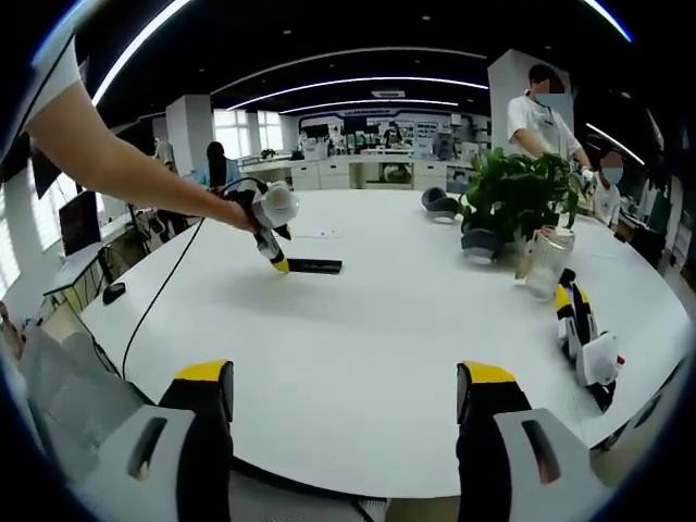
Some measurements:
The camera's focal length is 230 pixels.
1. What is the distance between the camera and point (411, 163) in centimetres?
212.1 centimeters
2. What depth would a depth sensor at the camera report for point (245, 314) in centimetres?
37.8 centimeters
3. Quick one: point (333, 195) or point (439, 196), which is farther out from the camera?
point (333, 195)
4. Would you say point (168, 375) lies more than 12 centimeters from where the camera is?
yes
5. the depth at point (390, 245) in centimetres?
57.4 centimeters
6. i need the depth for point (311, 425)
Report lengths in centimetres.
20.9 centimeters
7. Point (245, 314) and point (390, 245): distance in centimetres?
38.0 centimeters
